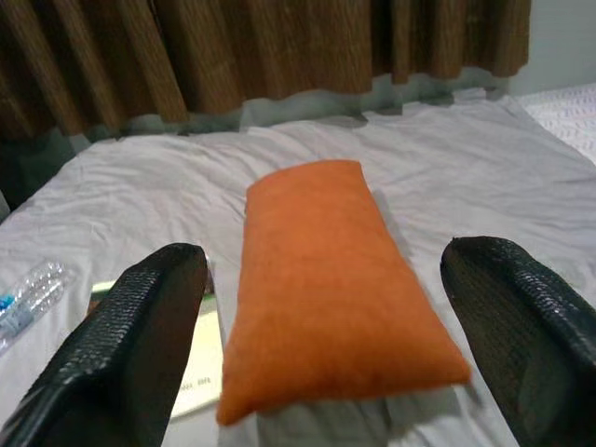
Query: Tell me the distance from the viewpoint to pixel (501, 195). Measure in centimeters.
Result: 70.4
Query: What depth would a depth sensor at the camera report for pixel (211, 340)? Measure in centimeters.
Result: 50.6
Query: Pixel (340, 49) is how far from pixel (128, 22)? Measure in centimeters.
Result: 52.9
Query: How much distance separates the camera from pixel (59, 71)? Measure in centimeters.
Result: 103.0
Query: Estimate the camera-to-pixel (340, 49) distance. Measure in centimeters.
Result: 94.1
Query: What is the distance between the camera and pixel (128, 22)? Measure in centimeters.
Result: 93.8
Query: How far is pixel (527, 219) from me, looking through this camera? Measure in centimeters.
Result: 63.1
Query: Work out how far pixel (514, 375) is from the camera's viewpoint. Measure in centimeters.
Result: 7.1
